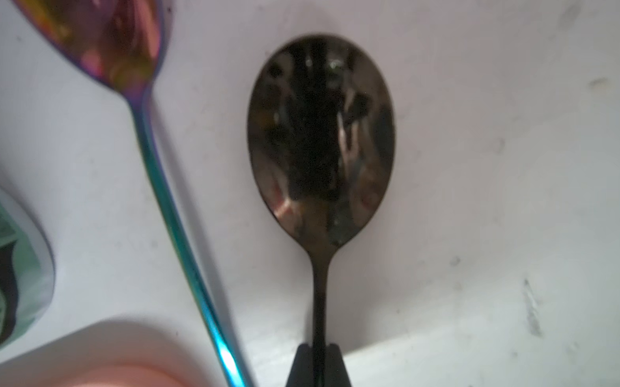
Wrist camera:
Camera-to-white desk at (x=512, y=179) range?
Depth: 8.0cm.

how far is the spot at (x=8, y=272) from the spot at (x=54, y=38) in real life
About 6.9cm, straight-line.

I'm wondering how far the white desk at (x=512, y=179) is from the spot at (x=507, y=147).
Around 0.9cm, point to point.

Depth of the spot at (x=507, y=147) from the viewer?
I'd say 7.9cm.

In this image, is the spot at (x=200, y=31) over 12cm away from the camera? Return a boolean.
False

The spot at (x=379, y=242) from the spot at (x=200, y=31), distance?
Roughly 8.2cm.

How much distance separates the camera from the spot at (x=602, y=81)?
Its depth is about 7.3cm.

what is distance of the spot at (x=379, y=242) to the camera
The depth is 8.8cm.

